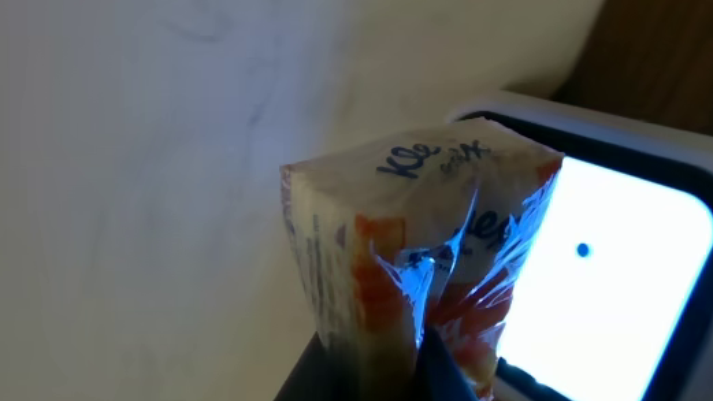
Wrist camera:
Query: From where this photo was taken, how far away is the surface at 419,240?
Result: 64 millimetres
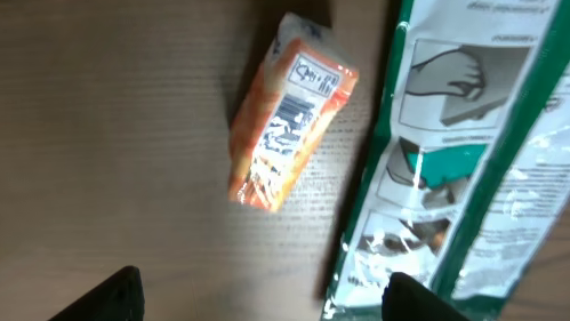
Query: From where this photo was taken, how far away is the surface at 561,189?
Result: 220 millimetres
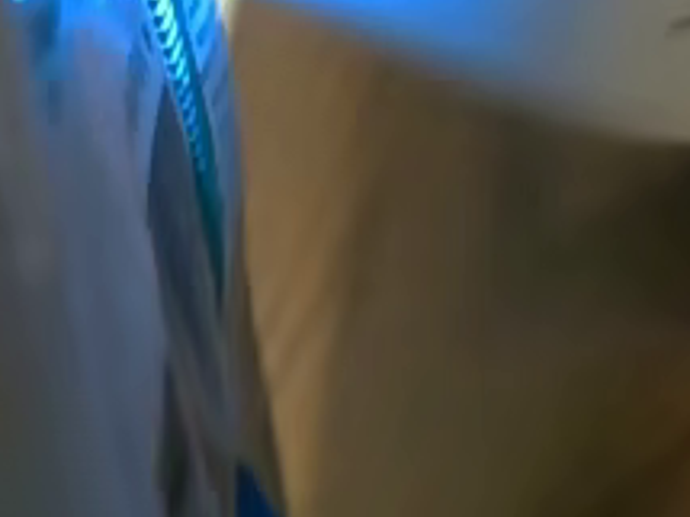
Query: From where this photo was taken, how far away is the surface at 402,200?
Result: 212 millimetres
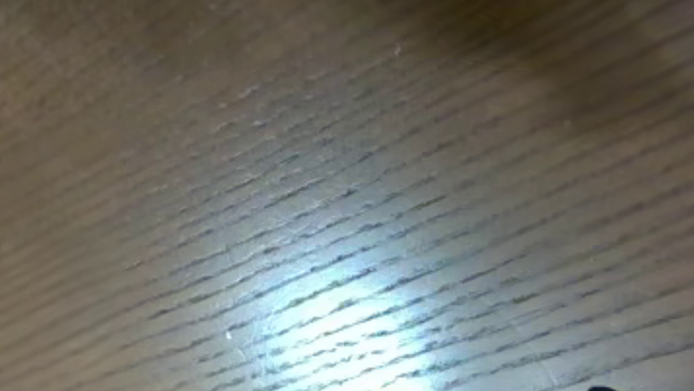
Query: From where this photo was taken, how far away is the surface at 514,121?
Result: 149 millimetres
